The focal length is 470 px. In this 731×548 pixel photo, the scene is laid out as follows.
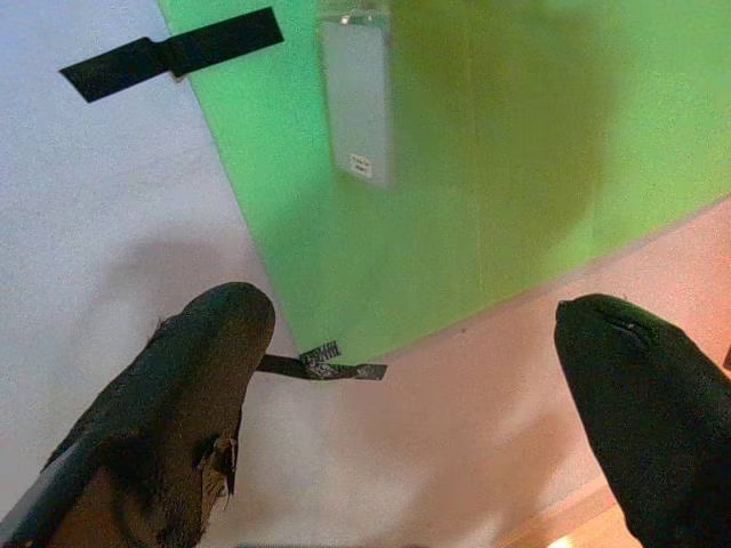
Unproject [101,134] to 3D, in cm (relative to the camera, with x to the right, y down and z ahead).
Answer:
(-13.8, -7.1, 23.7)

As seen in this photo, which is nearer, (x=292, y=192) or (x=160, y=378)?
(x=160, y=378)

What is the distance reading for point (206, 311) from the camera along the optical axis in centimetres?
8.0

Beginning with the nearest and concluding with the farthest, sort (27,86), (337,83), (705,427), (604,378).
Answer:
(705,427)
(604,378)
(27,86)
(337,83)

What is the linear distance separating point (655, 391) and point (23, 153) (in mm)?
277

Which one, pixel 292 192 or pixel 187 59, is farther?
pixel 292 192

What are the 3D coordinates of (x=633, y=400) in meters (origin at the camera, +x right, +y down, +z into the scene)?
(0.043, 0.021, 0.075)

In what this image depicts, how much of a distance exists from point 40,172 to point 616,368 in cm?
27.0

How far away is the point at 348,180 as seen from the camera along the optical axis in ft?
0.986

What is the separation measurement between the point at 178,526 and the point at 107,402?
0.067ft

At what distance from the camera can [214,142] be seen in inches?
10.24

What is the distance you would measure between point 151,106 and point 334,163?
106 millimetres

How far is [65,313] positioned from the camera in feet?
0.905

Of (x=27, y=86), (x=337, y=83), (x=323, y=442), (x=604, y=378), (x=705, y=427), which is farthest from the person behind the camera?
(x=323, y=442)

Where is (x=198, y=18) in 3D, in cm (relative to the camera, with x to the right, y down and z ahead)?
(-8.4, -12.5, 22.7)

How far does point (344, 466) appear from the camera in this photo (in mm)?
464

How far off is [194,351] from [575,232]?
1.327ft

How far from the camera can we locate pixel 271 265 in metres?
0.312

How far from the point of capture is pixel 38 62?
0.696 feet

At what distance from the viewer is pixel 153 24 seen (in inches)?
8.75

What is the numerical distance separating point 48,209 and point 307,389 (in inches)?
8.83

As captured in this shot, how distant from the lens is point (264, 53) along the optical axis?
24.6 cm

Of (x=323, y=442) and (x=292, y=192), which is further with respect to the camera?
(x=323, y=442)
